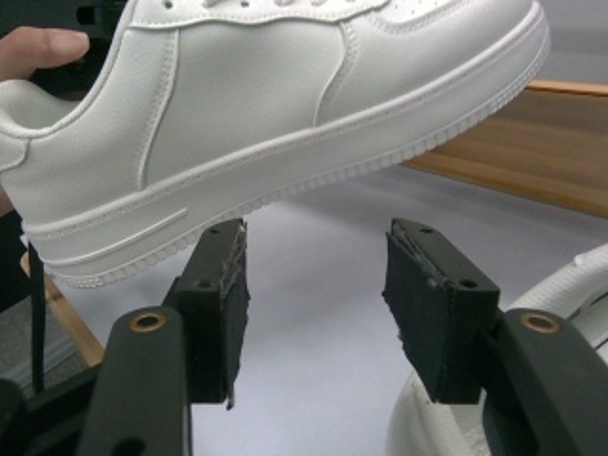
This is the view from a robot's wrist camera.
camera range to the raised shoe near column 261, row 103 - 178 mm
